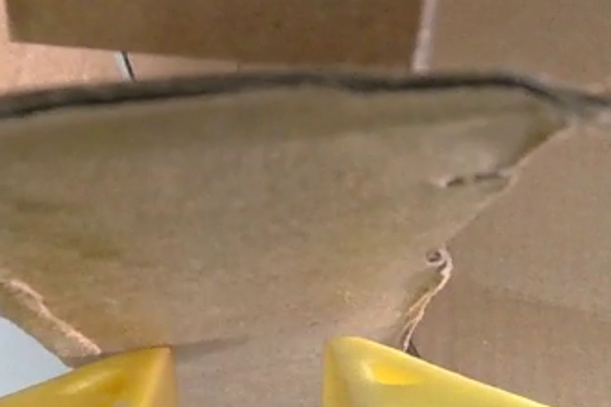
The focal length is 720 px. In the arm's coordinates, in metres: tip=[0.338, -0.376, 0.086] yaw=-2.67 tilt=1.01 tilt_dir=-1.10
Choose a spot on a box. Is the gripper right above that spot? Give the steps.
Box: pixel (217, 222)
Where the gripper would land: (251, 377)
Error right in the picture ~ -0.003 m
Error up in the picture ~ 0.005 m
Picture right, in the arm's axes = (cos(yaw), sin(yaw)) = (cos(-2.67), sin(-2.67)) = (-0.891, -0.454)
Picture up, in the arm's axes = (-sin(yaw), cos(yaw)) = (0.454, -0.891)
Move = error right * picture right + error up * picture up = -0.003 * (-0.891, -0.454) + 0.005 * (0.454, -0.891) = (0.005, -0.003) m
Goal = tip + move = (0.338, -0.376) + (0.005, -0.003) = (0.343, -0.379) m
Length of the move = sqrt(0.005**2 + (-0.003)**2) = 0.006 m
Lined up (within 0.02 m)? 0.006 < 0.02, so yes
